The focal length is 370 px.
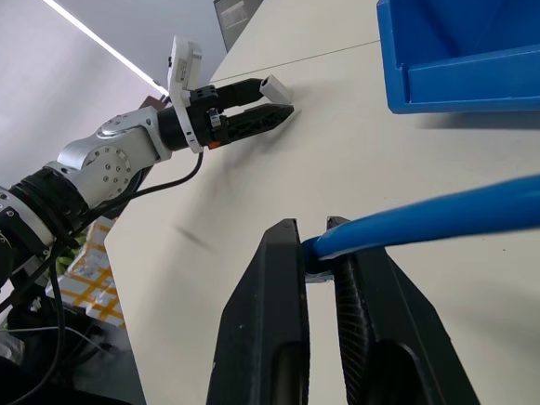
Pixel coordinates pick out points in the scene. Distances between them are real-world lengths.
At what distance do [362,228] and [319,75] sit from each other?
353mm

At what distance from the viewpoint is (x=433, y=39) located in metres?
0.208

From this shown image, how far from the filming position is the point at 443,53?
8.37 inches

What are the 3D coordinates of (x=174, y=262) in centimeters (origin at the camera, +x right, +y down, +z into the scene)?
(-10.8, 6.7, 41.5)

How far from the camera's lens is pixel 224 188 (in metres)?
0.415

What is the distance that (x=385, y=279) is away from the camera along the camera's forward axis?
69mm

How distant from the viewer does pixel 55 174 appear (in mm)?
319

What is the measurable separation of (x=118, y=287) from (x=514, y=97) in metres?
0.494

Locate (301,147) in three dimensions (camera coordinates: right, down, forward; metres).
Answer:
(0.029, -0.051, 0.340)

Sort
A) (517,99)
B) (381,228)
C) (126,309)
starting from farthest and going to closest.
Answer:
(126,309) > (517,99) > (381,228)

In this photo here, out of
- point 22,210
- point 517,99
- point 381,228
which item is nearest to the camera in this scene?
point 381,228

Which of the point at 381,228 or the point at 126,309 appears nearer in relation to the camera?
the point at 381,228

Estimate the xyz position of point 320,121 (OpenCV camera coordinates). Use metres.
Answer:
(0.047, -0.076, 0.340)

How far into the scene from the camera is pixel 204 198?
0.441m

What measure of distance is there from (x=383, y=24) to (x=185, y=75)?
20.0 centimetres

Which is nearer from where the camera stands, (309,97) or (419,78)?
(419,78)

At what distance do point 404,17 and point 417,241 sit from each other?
0.594ft

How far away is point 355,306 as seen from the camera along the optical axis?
6.7cm

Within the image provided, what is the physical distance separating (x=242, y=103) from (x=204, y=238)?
14.8 centimetres

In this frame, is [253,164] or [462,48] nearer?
[462,48]

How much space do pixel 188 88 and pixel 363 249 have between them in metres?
0.322

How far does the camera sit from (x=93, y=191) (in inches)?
13.24

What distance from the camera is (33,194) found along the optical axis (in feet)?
1.001
